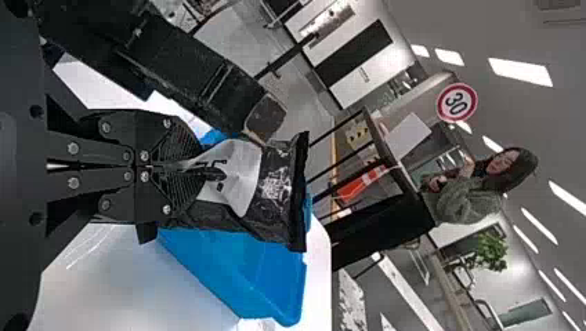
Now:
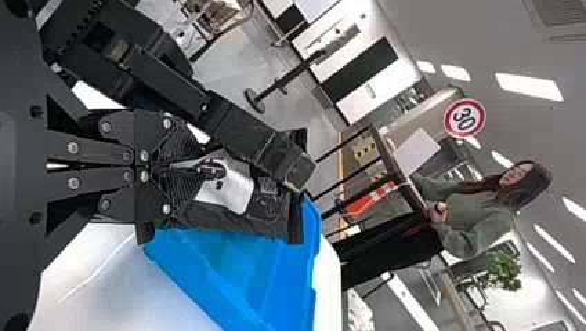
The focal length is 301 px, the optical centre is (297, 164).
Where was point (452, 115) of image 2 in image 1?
[444, 99]
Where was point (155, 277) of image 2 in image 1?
[153, 250]
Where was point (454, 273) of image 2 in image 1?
[442, 255]
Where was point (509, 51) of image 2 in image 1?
[502, 36]
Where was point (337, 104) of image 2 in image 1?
[331, 88]
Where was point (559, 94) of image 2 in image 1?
[549, 79]
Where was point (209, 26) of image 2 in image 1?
[200, 7]
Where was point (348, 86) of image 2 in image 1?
[342, 69]
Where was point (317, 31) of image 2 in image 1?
[310, 12]
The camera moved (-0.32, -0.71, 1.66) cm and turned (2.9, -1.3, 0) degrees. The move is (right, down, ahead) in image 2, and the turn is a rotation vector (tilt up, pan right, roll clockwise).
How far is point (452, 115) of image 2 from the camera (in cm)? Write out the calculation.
Match in image 1: (444, 99)
Lens distortion: small
Without the rotation = (444, 99) rotated by (-2.9, 1.3, 0) degrees = (451, 114)
Parallax in x = 451 - 452 = -1 px, too small to triangulate
Depth by eye: about 333.7 cm
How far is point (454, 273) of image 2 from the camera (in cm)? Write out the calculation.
Match in image 1: (442, 255)
Lens distortion: small
Without the rotation = (442, 255) rotated by (-2.9, 1.3, 0) degrees = (453, 273)
Parallax in x = 453 - 454 = -1 px, too small to triangulate
Depth by eye: about 688.5 cm
